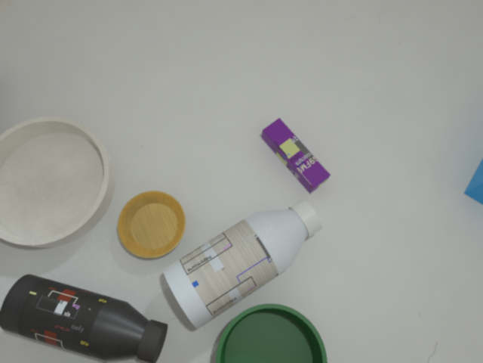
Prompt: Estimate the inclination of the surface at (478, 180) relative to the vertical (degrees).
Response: 0 degrees

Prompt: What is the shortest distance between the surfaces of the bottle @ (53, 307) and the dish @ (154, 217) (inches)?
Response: 1.5 inches

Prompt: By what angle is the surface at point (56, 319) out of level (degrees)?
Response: 5 degrees

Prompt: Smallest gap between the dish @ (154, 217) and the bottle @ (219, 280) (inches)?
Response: 0.6 inches

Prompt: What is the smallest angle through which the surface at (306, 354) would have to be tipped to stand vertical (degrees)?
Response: 90 degrees

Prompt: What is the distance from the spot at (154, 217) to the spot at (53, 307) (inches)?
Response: 4.2 inches

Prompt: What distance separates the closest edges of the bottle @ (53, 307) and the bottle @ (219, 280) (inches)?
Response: 0.7 inches

